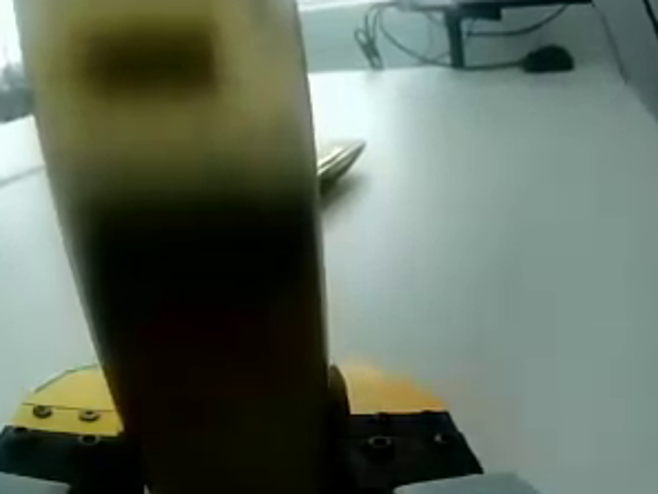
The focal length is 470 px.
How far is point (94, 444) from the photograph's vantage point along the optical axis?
2.87 inches

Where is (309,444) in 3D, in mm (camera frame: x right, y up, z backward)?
(-2, -38, -85)

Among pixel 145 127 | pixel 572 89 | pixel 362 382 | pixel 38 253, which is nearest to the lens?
pixel 145 127

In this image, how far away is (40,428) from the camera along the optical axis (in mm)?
74

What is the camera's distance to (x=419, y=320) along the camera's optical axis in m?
0.174

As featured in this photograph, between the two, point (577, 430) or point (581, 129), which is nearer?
point (577, 430)

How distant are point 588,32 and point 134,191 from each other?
3.214 feet

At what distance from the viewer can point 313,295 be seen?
77 mm

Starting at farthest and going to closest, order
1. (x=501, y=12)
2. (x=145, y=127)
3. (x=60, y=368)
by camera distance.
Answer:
(x=501, y=12) > (x=60, y=368) > (x=145, y=127)

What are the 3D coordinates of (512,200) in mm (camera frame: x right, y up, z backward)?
(113, 24, -270)

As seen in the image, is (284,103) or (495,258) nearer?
(284,103)

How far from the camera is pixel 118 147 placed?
0.185ft

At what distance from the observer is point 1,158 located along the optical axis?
50.5 cm

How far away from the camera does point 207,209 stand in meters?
0.063

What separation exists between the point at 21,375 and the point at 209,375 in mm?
117

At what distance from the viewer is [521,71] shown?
0.791m

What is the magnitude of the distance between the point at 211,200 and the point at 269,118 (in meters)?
0.014

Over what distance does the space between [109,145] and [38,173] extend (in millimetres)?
443

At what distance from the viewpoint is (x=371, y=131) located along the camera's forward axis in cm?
45.0

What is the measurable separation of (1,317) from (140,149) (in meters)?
0.176

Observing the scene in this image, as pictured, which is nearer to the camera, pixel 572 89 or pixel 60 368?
pixel 60 368

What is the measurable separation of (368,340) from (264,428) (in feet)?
0.295

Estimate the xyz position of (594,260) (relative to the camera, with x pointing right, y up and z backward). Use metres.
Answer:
(0.127, -0.011, -0.197)
